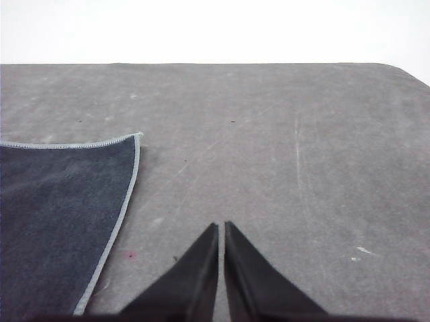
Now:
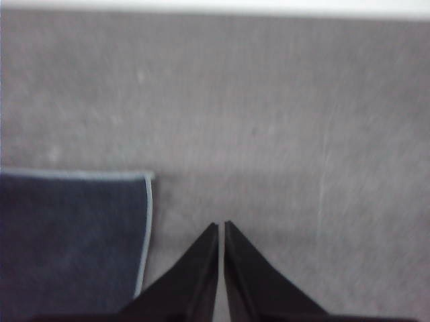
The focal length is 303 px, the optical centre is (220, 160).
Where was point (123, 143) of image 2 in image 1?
[114, 131]
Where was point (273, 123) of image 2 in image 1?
[249, 116]
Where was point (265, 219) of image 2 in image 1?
[247, 170]
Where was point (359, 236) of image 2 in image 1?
[338, 177]
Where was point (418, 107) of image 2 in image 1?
[372, 103]
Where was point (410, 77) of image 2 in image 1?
[361, 89]
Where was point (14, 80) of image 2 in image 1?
[19, 100]
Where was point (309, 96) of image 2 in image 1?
[278, 101]
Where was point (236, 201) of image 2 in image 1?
[219, 160]
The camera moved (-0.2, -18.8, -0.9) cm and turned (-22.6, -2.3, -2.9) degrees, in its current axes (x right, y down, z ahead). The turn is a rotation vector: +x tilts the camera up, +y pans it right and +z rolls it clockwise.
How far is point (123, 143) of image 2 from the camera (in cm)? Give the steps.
Match in image 1: (114, 131)
Lens distortion: small
With the camera's turn undone = (114, 131) rotated by (22.6, 2.3, 2.9) degrees = (120, -6)
Parallax in y = -6 - 143 = -149 px
Pixels from centre = -6 - 160 = -166 px
Depth = (focal length × move down - pixels from centre × move ahead) / parallax = (303 × (-18.8) - (-166) × (-0.9)) / (-149) = (-5696.4 - 149.4) / (-149) = -5845.8 / (-149) = 39.2 cm
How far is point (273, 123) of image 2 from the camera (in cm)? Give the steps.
Match in image 1: (249, 116)
Lens distortion: small
With the camera's turn undone = (249, 116) rotated by (22.6, 2.3, 2.9) degrees = (273, -19)
Parallax in y = -19 - 123 = -142 px
Pixels from centre = -19 - 160 = -179 px
Depth = (focal length × move down - pixels from centre × move ahead) / parallax = (303 × (-18.8) - (-179) × (-0.9)) / (-142) = (-5696.4 - 161.1) / (-142) = -5857.5 / (-142) = 41.2 cm
